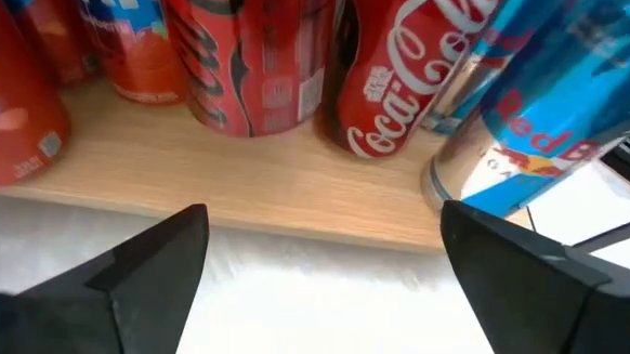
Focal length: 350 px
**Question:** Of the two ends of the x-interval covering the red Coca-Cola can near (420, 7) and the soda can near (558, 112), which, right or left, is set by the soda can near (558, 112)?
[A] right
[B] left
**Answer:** A

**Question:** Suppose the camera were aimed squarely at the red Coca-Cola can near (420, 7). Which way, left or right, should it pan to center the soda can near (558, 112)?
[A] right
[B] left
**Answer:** A

